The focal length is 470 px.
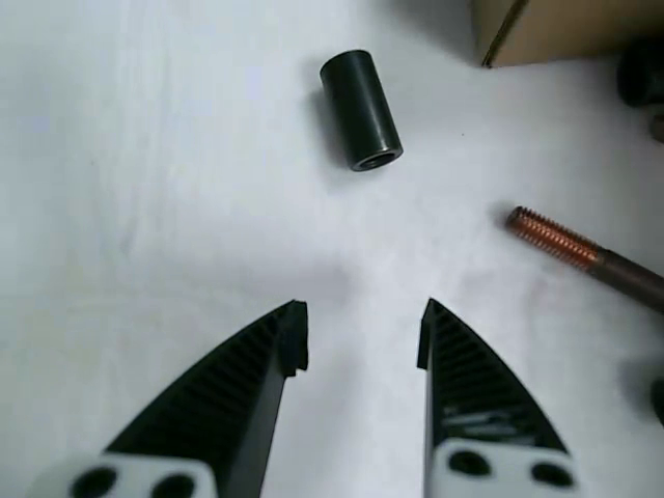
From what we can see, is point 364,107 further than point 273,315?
Yes

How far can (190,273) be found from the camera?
6.51 inches

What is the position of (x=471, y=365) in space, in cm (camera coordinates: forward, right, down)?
(10.3, 3.0, 2.6)

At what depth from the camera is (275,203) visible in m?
0.169

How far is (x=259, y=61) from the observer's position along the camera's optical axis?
178 millimetres

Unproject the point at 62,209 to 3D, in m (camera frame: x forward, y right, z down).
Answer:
(0.170, -0.098, -0.014)

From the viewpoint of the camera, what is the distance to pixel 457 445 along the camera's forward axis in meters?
0.079

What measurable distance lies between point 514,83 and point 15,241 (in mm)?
190

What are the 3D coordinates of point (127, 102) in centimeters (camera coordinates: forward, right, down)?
(17.6, -7.7, -5.4)

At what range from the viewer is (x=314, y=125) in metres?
0.173

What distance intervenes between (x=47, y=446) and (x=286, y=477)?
0.082 m

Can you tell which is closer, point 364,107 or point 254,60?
point 364,107

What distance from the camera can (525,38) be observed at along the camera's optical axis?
0.504 ft

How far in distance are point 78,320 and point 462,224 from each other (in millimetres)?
139

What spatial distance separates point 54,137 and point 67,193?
0.023 metres

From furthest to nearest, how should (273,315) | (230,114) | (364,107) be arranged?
(230,114)
(364,107)
(273,315)

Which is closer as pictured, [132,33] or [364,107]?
[364,107]

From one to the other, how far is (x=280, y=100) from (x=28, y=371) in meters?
0.131

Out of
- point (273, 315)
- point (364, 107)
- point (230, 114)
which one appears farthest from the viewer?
point (230, 114)

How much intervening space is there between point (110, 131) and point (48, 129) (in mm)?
24

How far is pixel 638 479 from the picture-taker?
0.151 meters

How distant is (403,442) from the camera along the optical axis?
0.156 m

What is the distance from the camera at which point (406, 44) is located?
17.6 cm
